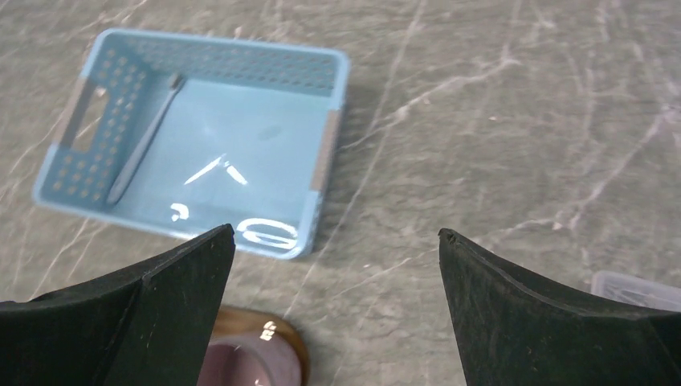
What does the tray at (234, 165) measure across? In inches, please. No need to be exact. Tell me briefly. Somewhere near 8 inches.
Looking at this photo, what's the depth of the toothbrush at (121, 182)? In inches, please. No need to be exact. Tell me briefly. I'd say 17 inches.
